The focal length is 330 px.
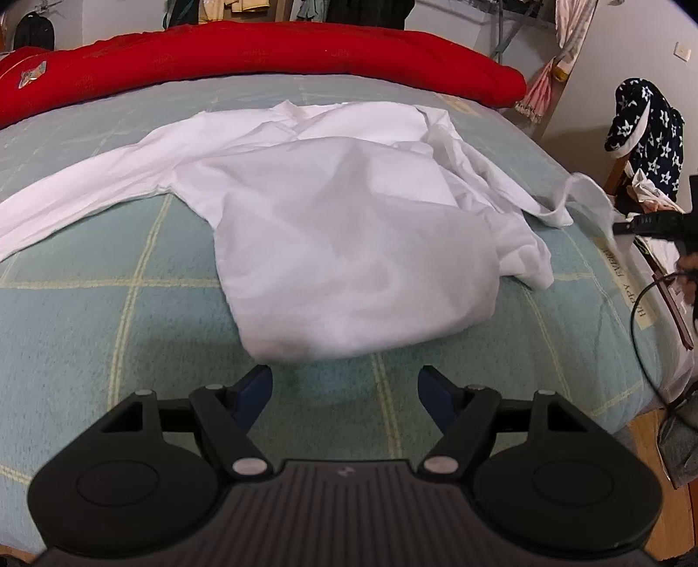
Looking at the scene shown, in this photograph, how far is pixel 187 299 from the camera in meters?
0.193

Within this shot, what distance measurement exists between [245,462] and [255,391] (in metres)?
0.057

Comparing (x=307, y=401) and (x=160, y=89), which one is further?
(x=160, y=89)

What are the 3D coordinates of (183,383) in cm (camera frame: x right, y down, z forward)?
(-8.9, 4.8, 15.9)

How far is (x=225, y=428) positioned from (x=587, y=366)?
0.952ft

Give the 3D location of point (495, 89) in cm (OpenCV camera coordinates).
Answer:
(42.1, -58.5, 71.4)

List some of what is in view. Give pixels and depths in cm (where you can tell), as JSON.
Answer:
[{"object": "pale green checked bed", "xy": [109, 262], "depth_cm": 19.6}, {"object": "white long-sleeved shirt", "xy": [349, 227], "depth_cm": 17.7}, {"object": "navy star-print garment", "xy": [650, 131]}, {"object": "black cable", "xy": [632, 325]}, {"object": "red quilt", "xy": [262, 52], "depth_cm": 52.8}]

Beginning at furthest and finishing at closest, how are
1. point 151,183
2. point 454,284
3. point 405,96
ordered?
point 405,96 → point 151,183 → point 454,284

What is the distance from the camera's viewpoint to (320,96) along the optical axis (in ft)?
1.635

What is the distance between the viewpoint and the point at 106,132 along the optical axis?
0.342 meters

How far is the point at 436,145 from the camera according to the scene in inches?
14.90

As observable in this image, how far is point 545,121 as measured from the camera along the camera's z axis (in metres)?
1.514

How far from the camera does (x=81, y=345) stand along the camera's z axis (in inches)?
6.10

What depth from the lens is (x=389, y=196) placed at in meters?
0.172

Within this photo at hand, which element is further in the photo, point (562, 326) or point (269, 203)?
point (562, 326)

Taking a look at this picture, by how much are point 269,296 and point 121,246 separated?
14.2 cm

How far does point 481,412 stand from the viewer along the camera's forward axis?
0.082 metres

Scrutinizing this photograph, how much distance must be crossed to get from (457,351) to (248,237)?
15.6cm
